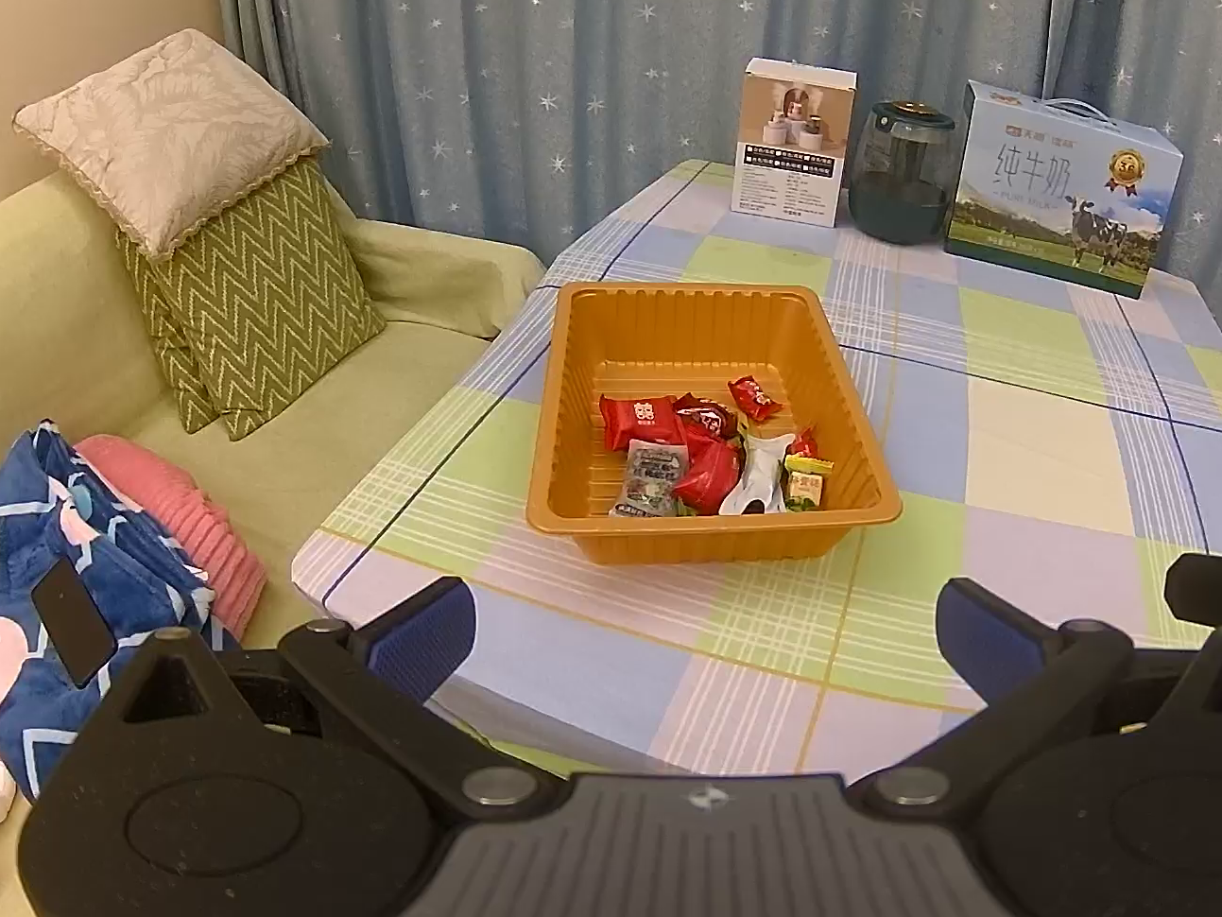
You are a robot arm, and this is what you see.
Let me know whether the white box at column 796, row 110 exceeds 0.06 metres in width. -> yes
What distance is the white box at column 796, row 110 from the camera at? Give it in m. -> 0.782
